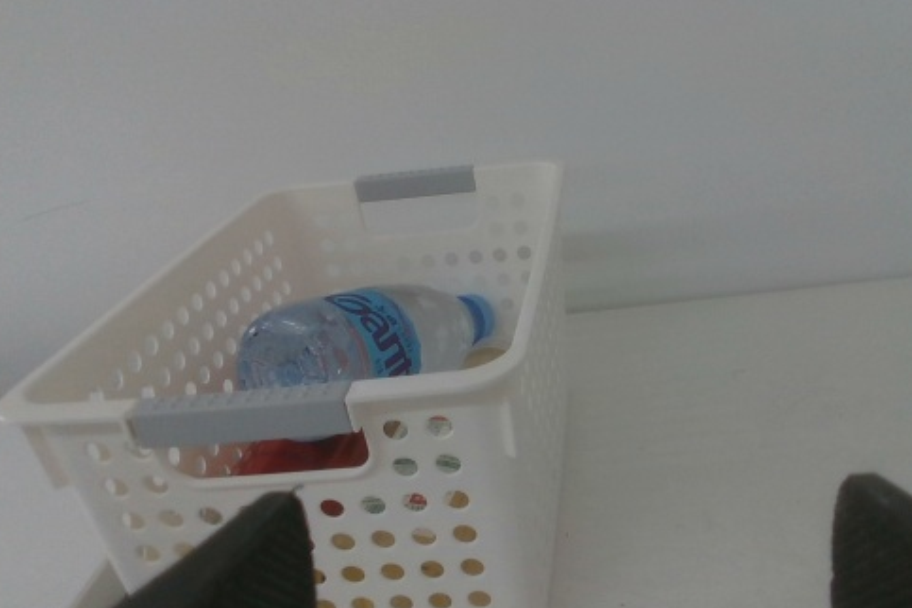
| depth to the basket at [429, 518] | 11.7 in |
| the basket sideways correction | 1.7 in to the left |
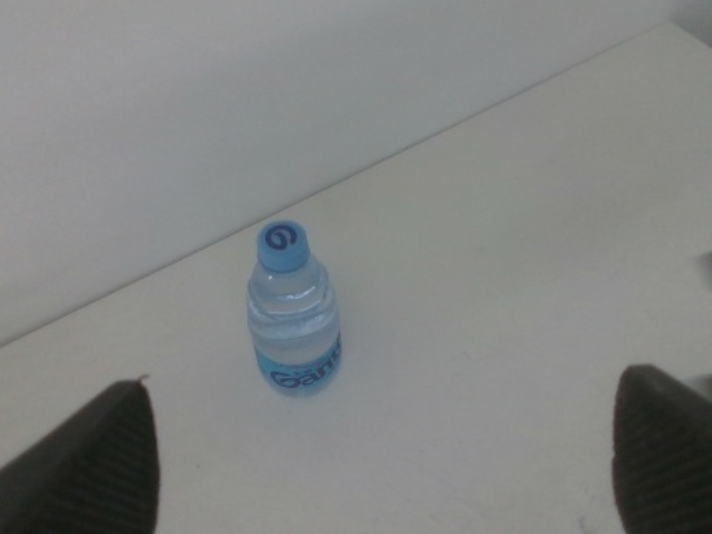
| depth to the bottle | 19.2 in |
| the bottle sideways correction | 1.9 in to the left |
